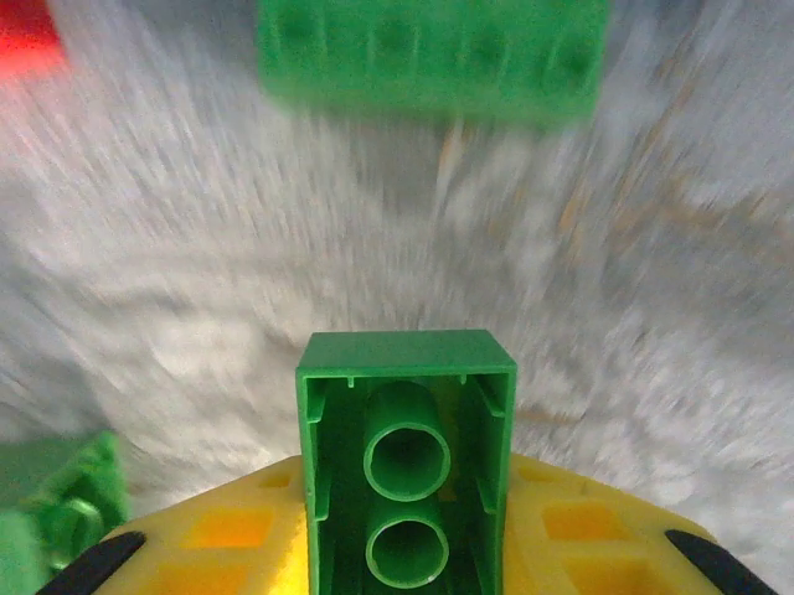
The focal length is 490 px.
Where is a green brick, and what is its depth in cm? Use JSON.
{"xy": [514, 61], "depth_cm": 8.8}
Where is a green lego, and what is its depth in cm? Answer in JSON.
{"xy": [406, 412], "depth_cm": 7.8}
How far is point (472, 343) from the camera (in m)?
0.080
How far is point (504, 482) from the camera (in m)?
0.074
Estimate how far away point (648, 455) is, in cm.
12.7
